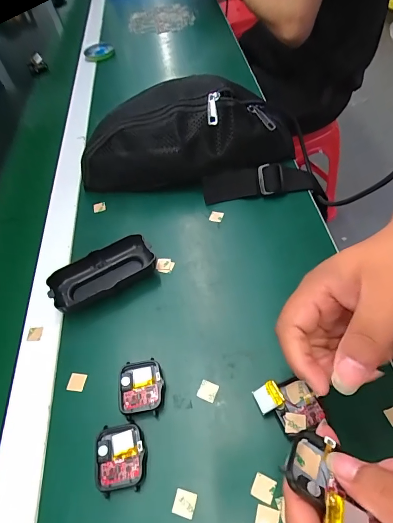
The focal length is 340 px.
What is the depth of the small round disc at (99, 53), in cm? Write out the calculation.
Endpoints: (85, 58), (113, 47)
True size ≈ 6.8 cm
Apparent size = √((113 − 85)² + (58 − 47)²) = 30 px
Depth = focal length × true size / apparent size = 340 × 6.8 / 30 = 77.1 cm
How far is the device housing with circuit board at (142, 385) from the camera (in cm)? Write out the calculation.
Endpoints: (129, 362), (129, 420)
True size ≈ 5.0 cm
Apparent size = 420 − 362 = 58 px
Depth = focal length × true size / apparent size = 340 × 5.0 / 58 = 29.3 cm
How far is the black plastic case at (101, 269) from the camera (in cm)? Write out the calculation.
Endpoints: (49, 298), (151, 251)
True size ≈ 11.9 cm
Apparent size = √((151 − 49)² + (298 − 251)²) = 112 px
Depth = focal length × true size / apparent size = 340 × 11.9 / 112 = 36.1 cm
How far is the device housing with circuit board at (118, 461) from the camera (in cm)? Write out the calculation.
Endpoints: (107, 427), (107, 498)
True size ≈ 5.6 cm
Apparent size = 498 − 427 = 71 px
Depth = focal length × true size / apparent size = 340 × 5.6 / 71 = 26.8 cm
